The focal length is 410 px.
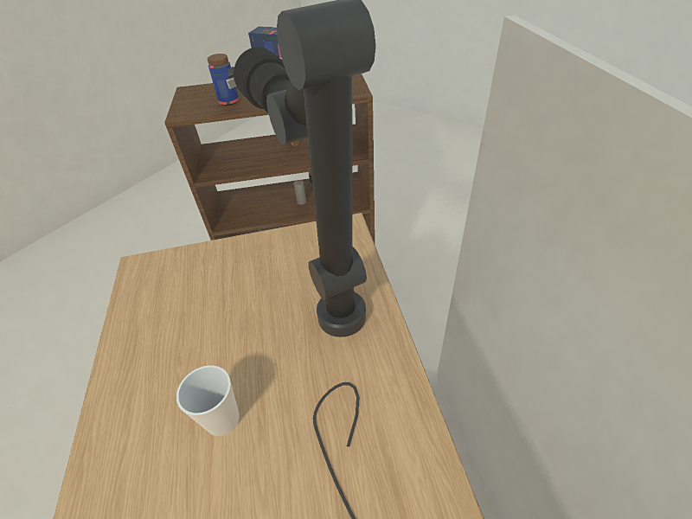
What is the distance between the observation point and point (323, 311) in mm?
733

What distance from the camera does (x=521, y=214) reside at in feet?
2.71

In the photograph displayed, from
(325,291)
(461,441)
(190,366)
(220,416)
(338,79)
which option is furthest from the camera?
(461,441)

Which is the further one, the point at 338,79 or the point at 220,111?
the point at 220,111

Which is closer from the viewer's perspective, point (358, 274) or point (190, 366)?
point (358, 274)

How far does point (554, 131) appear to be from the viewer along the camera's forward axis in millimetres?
678

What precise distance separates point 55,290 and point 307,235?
6.194 feet

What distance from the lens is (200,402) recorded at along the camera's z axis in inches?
24.37

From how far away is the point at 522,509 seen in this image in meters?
1.10

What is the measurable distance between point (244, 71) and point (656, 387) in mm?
751

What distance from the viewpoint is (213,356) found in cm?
72.1

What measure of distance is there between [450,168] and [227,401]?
8.084 ft

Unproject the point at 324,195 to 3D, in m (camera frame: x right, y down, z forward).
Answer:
(-0.027, -0.081, 0.516)

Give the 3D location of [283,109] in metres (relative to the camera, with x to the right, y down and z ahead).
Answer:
(-0.081, -0.194, 0.528)

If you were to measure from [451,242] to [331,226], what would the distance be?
1765mm

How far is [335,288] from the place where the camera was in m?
0.65

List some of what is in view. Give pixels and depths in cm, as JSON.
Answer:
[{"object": "cup", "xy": [207, 395], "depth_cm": 62.7}]

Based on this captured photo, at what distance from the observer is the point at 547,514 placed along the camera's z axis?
3.161 feet
